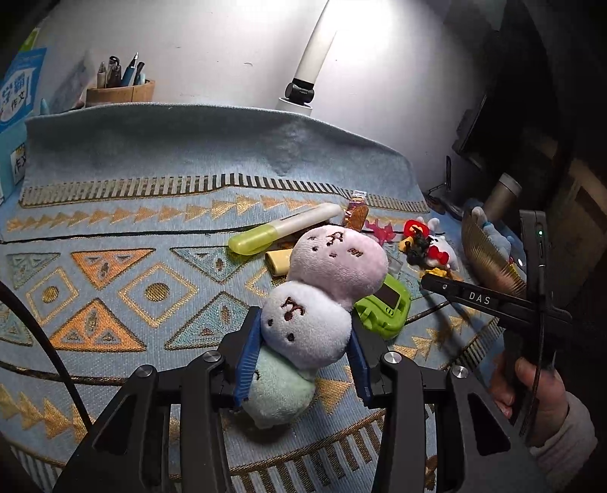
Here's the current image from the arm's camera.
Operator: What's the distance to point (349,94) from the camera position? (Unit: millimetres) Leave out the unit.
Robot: 320
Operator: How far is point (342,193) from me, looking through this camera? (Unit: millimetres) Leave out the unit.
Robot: 322
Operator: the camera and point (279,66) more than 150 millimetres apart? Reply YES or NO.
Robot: YES
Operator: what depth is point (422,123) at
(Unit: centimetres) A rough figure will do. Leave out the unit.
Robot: 40
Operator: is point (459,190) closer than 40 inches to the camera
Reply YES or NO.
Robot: YES
